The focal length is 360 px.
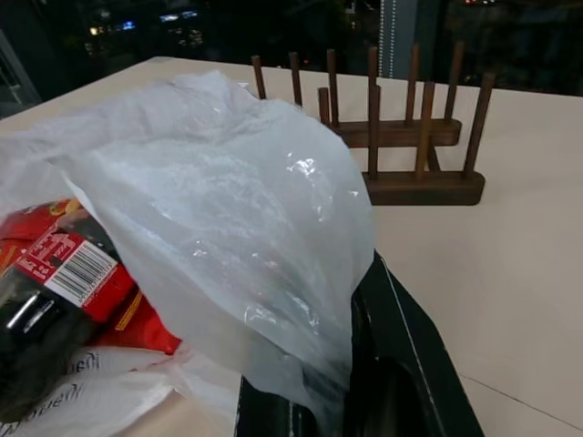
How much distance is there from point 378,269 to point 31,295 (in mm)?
190

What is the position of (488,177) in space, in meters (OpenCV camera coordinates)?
(0.173, -0.035, 0.305)

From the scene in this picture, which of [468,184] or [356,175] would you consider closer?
[356,175]

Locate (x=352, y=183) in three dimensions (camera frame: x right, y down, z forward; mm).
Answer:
(12, -6, 67)

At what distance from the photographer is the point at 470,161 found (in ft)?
0.863

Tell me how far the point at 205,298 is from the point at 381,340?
0.030 m

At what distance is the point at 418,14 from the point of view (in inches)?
25.79

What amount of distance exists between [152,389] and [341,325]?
0.551 feet

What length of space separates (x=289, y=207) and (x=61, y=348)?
18.6 centimetres

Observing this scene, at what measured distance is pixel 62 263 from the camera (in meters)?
0.192

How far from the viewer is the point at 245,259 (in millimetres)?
59

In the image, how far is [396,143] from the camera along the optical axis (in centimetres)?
34.2

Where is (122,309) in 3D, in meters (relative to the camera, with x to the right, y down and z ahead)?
(-0.097, 0.054, 0.212)

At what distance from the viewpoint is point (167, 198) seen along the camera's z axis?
64 mm

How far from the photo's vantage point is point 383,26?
661 millimetres

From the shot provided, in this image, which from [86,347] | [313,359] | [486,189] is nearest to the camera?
[313,359]

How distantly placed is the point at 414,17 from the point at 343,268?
731 millimetres

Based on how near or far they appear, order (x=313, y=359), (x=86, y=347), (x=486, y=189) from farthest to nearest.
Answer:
(x=486, y=189)
(x=86, y=347)
(x=313, y=359)

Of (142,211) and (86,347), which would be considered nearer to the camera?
(142,211)

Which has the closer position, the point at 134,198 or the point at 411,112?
the point at 134,198

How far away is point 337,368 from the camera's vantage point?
61 mm

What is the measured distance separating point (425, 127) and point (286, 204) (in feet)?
0.725

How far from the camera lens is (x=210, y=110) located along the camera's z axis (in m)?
0.108
